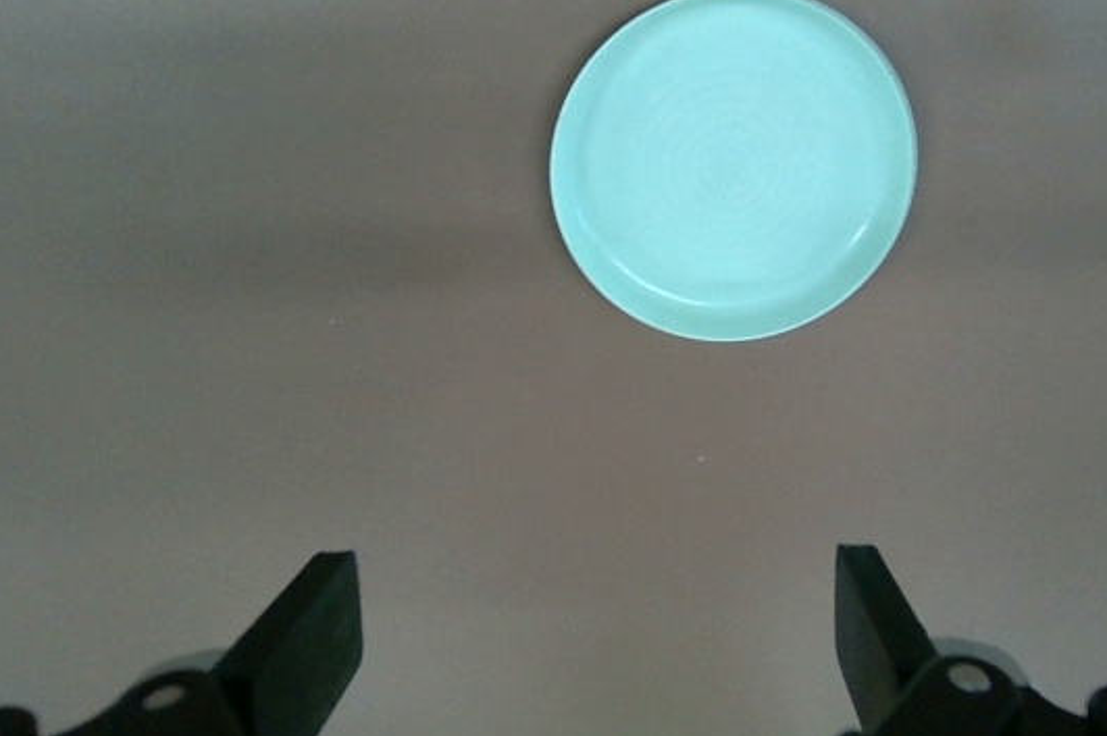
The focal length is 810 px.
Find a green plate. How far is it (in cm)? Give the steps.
Pixel: (735, 144)
Edge pixels: (552, 164), (916, 164)
Size in pixels = 916 - 552 = 364 px
True size ≈ 18.6 cm
Distance = focal length * true size / size in pixels = 810 * 18.6 / 364 = 41.4 cm
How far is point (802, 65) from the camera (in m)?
0.402
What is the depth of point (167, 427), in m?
0.469
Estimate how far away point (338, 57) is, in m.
0.397
